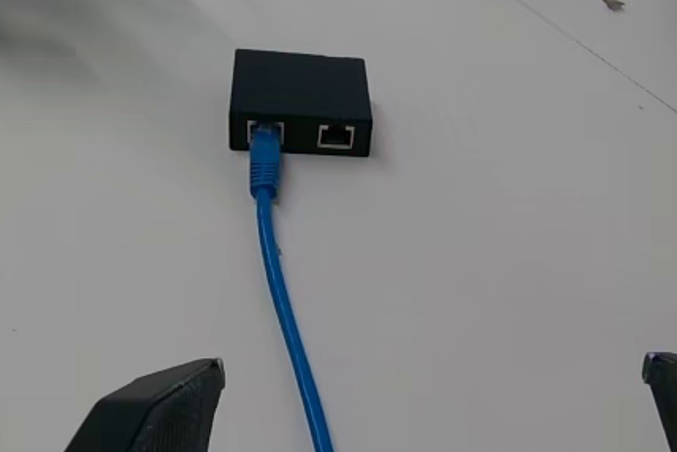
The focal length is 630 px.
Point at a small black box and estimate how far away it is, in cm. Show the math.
Pixel: (314, 97)
Endpoints: (232, 99), (370, 107)
Size in pixels = sqrt((370 - 232)^2 + (107 - 99)^2) = 138 px
Real size: about 5.4 cm
Distance from the camera = focal length * real size / size in pixels = 630 * 5.4 / 138 = 24.7 cm
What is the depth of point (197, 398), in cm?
9.1
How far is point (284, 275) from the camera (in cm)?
21.0
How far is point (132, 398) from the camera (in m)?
0.08
